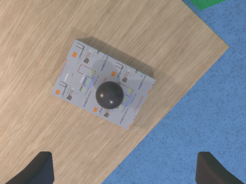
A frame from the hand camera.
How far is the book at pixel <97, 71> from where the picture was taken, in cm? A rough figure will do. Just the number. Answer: 48
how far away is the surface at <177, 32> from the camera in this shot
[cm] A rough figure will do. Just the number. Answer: 49
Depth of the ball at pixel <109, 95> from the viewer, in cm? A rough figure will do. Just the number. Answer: 43
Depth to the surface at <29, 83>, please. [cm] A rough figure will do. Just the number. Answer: 51
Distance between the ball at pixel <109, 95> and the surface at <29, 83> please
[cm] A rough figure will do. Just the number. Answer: 23
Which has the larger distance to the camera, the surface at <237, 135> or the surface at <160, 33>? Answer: surface at <237, 135>
